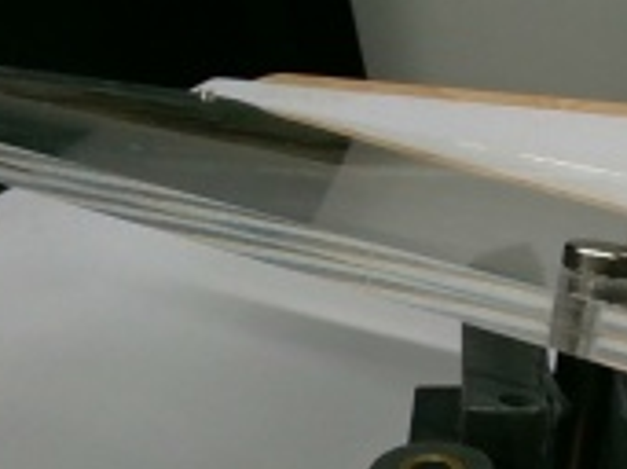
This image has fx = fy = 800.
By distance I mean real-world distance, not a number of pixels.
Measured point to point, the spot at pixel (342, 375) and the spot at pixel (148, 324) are 11.6 cm apart.
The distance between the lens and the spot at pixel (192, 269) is 43.6 cm.
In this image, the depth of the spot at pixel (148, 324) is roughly 40.1 cm.
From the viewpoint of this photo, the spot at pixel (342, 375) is 32.6 cm away.
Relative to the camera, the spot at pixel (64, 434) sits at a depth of 34.5 cm.
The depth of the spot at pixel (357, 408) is 30.6 cm.
